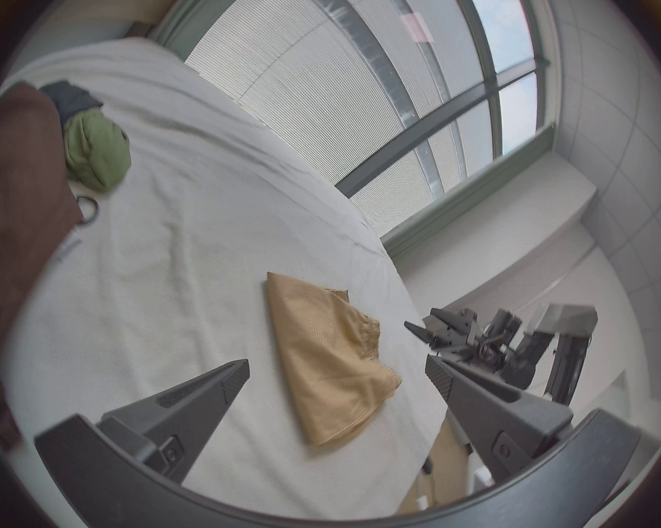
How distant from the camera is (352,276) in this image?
571 millimetres

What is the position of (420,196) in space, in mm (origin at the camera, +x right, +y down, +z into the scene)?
(858, -652, 1646)

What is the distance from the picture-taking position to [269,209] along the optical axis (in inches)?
16.03

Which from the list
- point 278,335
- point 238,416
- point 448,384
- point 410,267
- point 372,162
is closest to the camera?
point 448,384

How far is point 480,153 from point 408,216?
3.379 feet

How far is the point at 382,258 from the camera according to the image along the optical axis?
1144 mm

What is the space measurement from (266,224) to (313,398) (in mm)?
317

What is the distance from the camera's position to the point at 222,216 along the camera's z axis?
28.2 cm

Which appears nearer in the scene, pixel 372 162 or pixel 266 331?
pixel 266 331

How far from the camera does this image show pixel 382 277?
0.856 m

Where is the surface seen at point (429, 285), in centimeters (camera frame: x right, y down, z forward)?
(107.1, 23.4, 188.3)

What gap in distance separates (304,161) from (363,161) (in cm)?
61.7

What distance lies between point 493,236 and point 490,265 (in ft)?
1.058

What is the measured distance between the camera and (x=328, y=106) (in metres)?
0.961

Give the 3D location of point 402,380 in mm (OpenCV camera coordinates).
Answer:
(192, 313, 436)

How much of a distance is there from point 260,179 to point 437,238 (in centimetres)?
203.2

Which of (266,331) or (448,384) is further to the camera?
(266,331)

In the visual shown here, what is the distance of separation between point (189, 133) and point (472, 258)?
2.258 m

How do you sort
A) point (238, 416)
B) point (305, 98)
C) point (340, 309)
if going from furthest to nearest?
point (305, 98)
point (340, 309)
point (238, 416)

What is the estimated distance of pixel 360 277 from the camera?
62.9cm

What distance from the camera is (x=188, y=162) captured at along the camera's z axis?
0.876ft

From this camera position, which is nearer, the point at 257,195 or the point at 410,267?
the point at 257,195

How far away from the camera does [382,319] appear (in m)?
0.568
